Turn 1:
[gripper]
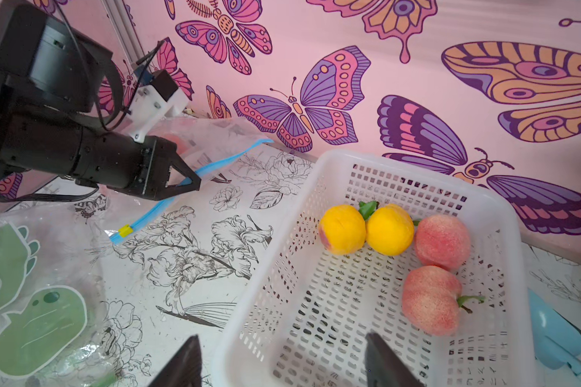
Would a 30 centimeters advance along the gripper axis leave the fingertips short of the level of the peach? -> Nope.
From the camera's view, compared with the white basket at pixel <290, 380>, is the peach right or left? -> Right.
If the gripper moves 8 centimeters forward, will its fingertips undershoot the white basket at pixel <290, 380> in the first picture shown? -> Yep.
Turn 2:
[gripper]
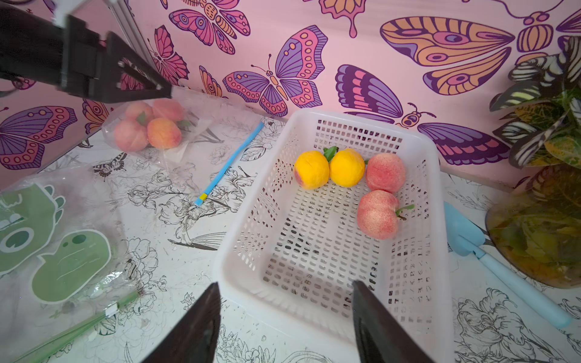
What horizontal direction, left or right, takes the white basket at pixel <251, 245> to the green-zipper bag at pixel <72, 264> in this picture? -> Left.
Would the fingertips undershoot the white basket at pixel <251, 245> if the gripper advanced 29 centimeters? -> Nope.
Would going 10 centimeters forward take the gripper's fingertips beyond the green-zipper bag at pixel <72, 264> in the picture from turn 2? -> Nope.
